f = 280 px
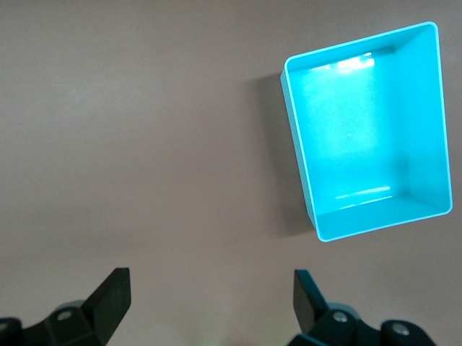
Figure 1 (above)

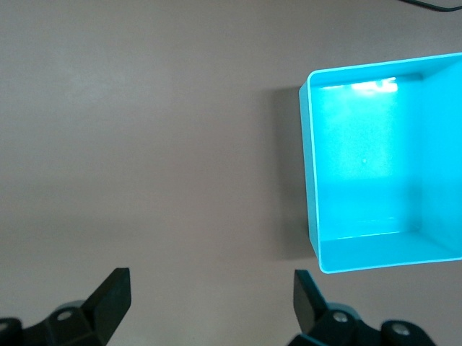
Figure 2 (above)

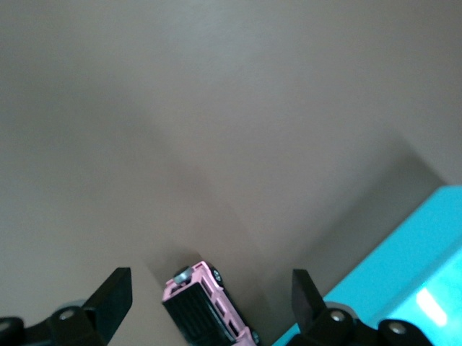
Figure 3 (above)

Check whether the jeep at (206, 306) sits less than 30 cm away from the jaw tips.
Yes
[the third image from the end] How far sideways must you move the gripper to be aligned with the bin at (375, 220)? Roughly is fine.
Right 27 cm
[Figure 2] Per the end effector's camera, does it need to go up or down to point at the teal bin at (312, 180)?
Up
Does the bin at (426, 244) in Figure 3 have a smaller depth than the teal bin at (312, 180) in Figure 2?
Yes
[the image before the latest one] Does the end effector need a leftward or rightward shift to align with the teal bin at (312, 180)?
Right
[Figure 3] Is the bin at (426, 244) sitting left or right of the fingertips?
Right
